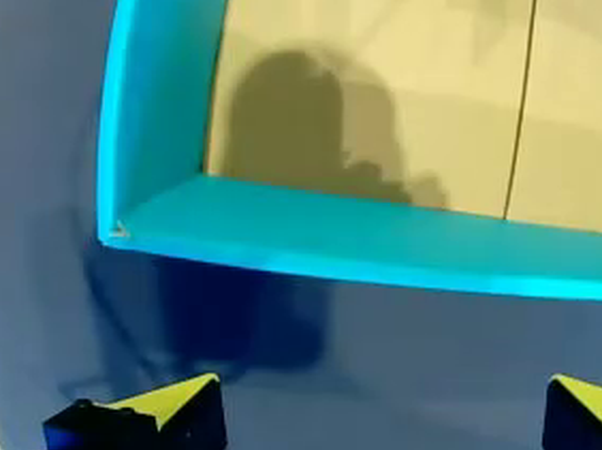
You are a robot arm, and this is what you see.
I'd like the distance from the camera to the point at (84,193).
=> about 310 millimetres
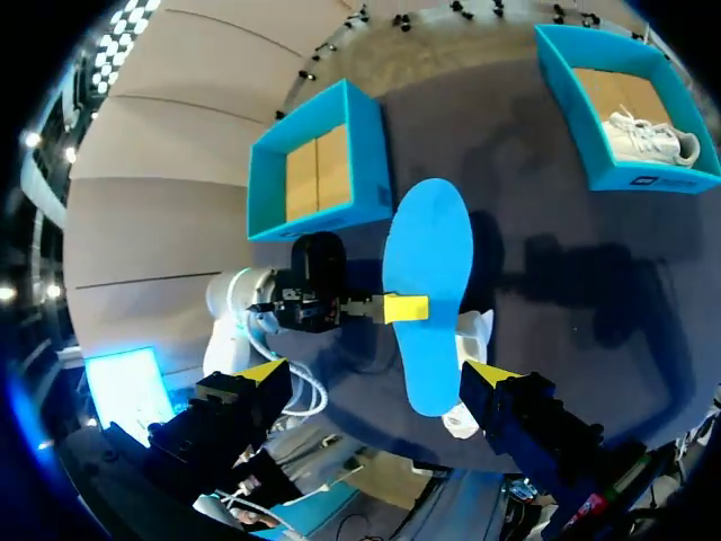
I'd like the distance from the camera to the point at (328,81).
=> about 1541 millimetres
